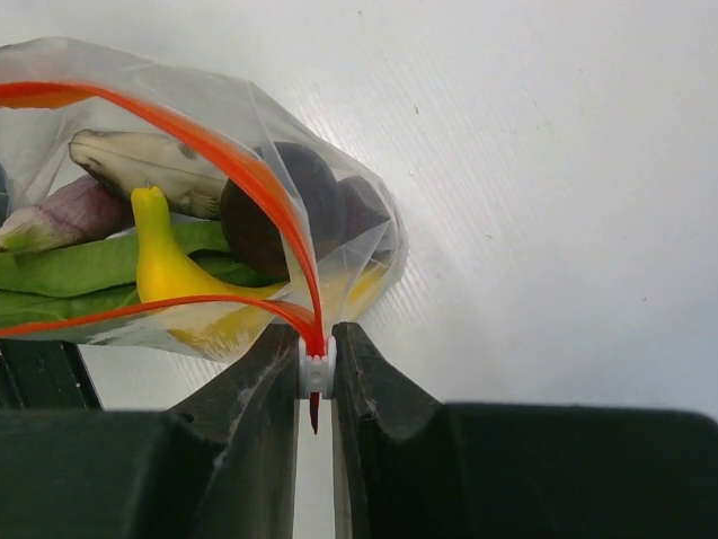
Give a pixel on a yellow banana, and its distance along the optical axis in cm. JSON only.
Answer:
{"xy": [161, 264], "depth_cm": 19.2}

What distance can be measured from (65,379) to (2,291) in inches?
6.28

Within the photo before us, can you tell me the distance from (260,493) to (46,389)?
0.35 metres

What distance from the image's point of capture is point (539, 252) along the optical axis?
0.36 m

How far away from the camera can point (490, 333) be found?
35.0 centimetres

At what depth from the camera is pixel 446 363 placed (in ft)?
1.14

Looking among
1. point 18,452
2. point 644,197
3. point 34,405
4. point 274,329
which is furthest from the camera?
point 644,197

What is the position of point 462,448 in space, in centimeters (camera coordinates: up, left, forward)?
(-1.2, -0.7, 3.3)

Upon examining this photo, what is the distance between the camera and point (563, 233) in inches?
14.16

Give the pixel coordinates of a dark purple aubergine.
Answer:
(316,200)

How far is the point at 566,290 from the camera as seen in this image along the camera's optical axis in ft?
1.17

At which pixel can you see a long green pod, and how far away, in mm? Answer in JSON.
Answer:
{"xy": [65, 267], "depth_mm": 205}

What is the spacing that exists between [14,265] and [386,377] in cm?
19.1

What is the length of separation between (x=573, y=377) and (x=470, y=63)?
9.49 inches

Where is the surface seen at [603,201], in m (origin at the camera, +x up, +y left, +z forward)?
(0.050, -0.177, 0.363)

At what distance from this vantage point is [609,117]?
37.0cm

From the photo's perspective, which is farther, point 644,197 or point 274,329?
point 644,197

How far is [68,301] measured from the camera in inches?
8.20

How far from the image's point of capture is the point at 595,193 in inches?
14.32

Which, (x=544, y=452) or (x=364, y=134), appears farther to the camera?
(x=364, y=134)
